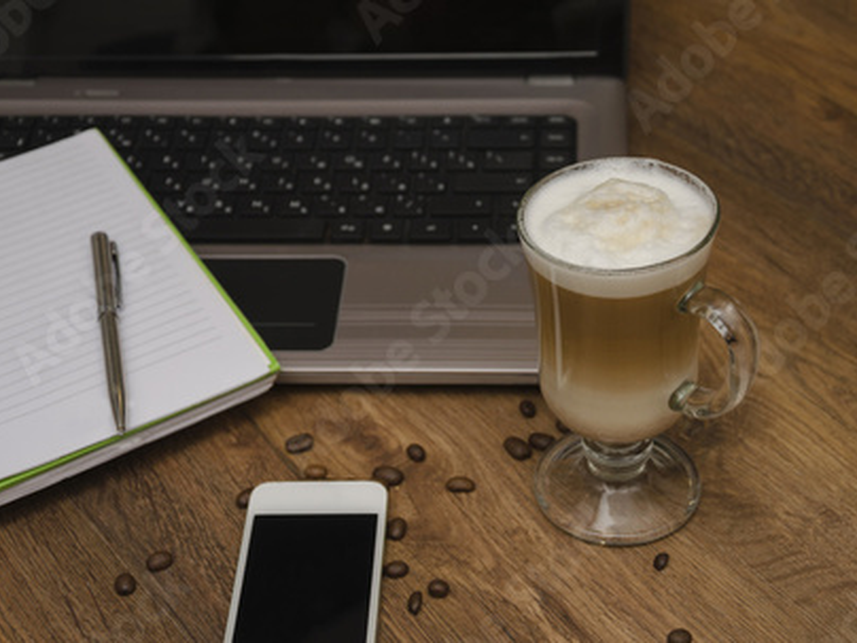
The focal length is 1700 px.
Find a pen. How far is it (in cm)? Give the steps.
Position in the image: (109, 321)
Edge pixels: (102, 232), (119, 431)
Size in the image = sqrt((119 - 102)^2 + (431 - 232)^2) = 200 px
Real size: about 8.8 cm
Distance = focal length * real size / size in the image = 1700 * 8.8 / 200 = 74.8 cm
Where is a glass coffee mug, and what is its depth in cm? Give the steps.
Position in the image: (624, 340)
Edge pixels: (628, 158), (628, 544)
Size in the image = 544 - 158 = 386 px
Real size: about 14.9 cm
Distance = focal length * real size / size in the image = 1700 * 14.9 / 386 = 65.6 cm
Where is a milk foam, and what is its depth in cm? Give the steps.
Position in the image: (618, 226)
Edge pixels: (522, 230), (713, 219)
Size in the image = sqrt((713 - 522)^2 + (230 - 219)^2) = 191 px
Real size: about 7.2 cm
Distance = focal length * real size / size in the image = 1700 * 7.2 / 191 = 64.1 cm
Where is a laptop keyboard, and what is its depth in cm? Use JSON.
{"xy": [317, 170], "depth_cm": 81.4}
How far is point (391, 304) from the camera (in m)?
0.750
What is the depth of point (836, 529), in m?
0.667
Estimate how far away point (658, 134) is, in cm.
85.1
